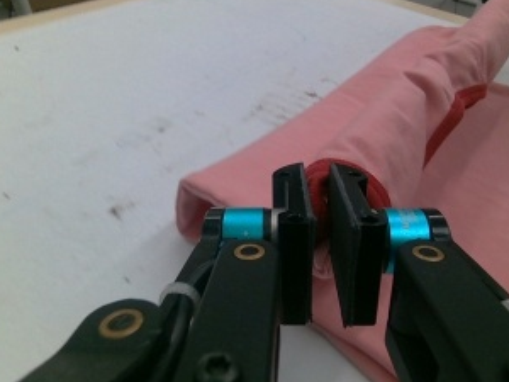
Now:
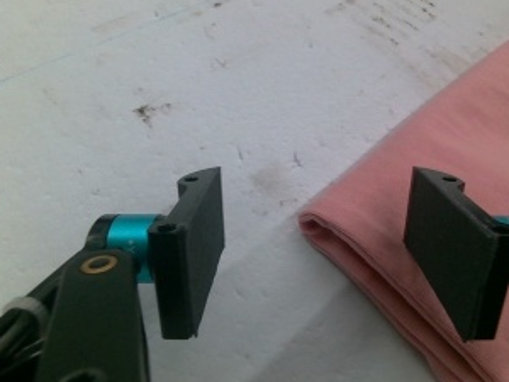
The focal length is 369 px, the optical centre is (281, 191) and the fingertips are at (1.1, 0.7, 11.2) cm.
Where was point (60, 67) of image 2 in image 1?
[53, 192]
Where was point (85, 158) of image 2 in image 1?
[76, 248]
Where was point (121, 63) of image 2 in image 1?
[96, 182]
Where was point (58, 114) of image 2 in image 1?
[54, 223]
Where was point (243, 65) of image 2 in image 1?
[183, 167]
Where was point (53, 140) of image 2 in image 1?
[53, 240]
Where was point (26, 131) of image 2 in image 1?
[34, 238]
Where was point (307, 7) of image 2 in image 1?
[228, 119]
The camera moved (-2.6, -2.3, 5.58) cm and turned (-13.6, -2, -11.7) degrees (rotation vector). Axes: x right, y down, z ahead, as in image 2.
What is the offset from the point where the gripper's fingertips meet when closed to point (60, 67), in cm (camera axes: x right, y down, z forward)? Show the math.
Same point in image 1: (53, 192)
Lens distortion: small, but the point shifts too little to triangulate reliably
Estimated depth ≈ 13.8 cm
Right of the camera = (x - centre x) * depth / focal length = (60 - 281) * 13.8 / 369 = -8.3 cm
Down from the camera = (y - centre y) * depth / focal length = (67 - 191) * 13.8 / 369 = -4.6 cm
From the fingertips = (right, down, depth) - fingertips = (-8.3, -4.6, 13.8) - (1.1, 0.7, 11.2) = (-9.4, -5.3, 2.6) cm
Is that point where the fingertips would close? no
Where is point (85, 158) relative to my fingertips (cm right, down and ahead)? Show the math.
Same point in image 1: (76, 248)
Lens distortion: small
Corrected for the turn = (76, 248) rotated by (13.6, 2, 11.7) degrees = (93, 119)
Parallax in y = 119 - 158 = -39 px
Pixels from centre = 119 - 191 = -72 px
Depth = (focal length * move down - pixels from centre * move ahead) / parallax = (369 * (-2.3) - (-72) * 5.58) / (-39) = (-848.7 - (-401.76)) / (-39) = -446.94 / (-39) = 11.5 cm
Right of the camera = (x - centre x) * depth / focal length = (85 - 281) * 11.5 / 369 = -6.1 cm
Down from the camera = (y - centre y) * depth / focal length = (158 - 191) * 11.5 / 369 = -1.0 cm
From the fingertips = (right, down, depth) - fingertips = (-6.1, -1.0, 11.5) - (1.1, 0.7, 11.2) = (-7.2, -1.7, 0.3) cm
Is that point where the fingertips would close? no
